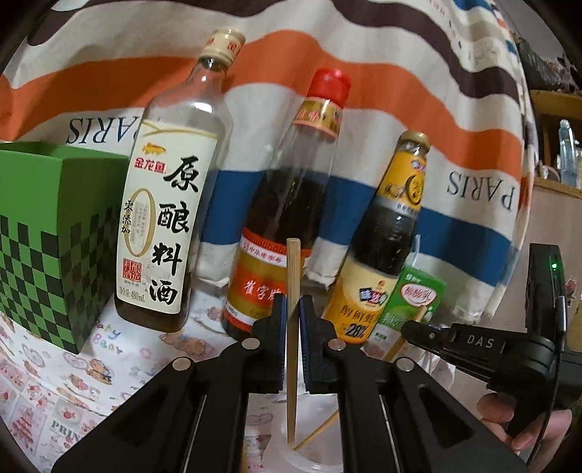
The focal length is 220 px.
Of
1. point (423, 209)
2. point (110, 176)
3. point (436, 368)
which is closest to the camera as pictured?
point (110, 176)

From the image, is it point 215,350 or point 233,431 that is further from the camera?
point 215,350

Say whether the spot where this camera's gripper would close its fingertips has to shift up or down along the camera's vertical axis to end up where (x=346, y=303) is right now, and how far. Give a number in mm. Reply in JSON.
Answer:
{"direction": "down", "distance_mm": 25}

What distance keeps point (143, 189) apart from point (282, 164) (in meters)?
0.104

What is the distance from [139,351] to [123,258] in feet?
0.239

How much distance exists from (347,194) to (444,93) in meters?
0.207

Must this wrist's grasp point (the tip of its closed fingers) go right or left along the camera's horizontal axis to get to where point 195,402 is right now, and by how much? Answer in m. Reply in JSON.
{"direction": "left", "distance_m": 0.031}

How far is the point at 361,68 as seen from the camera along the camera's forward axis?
17.8 centimetres

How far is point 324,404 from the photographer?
0.667ft

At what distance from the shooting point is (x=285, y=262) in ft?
0.554

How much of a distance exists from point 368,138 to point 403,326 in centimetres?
18.1

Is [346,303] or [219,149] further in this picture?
[346,303]

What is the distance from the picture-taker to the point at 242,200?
0.178 m

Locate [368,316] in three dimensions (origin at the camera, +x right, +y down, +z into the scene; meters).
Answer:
(0.079, 0.073, 0.205)

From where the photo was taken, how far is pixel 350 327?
8.19 inches

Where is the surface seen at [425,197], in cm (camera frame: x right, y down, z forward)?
(17.3, -5.8, 24.3)

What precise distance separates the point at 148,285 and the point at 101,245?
5.0 cm

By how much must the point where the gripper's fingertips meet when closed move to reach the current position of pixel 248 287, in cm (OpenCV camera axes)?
(-3.3, 0.1, 4.4)

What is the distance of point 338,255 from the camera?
22.3 cm

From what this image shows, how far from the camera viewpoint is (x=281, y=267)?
170 mm

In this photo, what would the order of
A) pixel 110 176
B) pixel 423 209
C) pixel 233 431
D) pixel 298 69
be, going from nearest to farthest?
pixel 233 431
pixel 110 176
pixel 298 69
pixel 423 209

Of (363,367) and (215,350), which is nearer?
(363,367)

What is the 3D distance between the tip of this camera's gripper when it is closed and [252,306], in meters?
0.058

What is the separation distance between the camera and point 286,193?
165 millimetres

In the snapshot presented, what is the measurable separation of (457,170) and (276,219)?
0.278 meters

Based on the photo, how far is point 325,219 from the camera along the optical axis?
0.219 m

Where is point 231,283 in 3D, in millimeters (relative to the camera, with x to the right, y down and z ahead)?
(-50, 35, 188)
